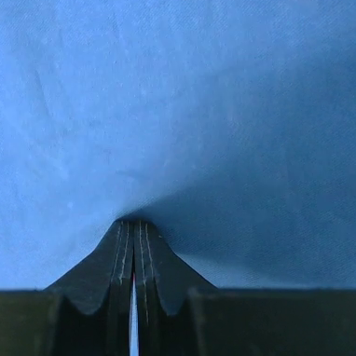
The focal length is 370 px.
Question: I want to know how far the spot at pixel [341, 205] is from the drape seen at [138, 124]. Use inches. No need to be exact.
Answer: Roughly 3 inches.

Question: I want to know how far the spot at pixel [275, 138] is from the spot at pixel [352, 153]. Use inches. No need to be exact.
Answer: Roughly 1 inch.

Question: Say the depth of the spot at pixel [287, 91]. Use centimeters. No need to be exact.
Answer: Depth: 11 centimeters.

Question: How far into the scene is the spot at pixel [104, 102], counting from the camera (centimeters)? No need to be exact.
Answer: It's 13 centimeters away.

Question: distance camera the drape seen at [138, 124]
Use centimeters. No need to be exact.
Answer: It's about 13 centimeters away.

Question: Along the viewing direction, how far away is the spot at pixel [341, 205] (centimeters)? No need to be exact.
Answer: About 12 centimeters.

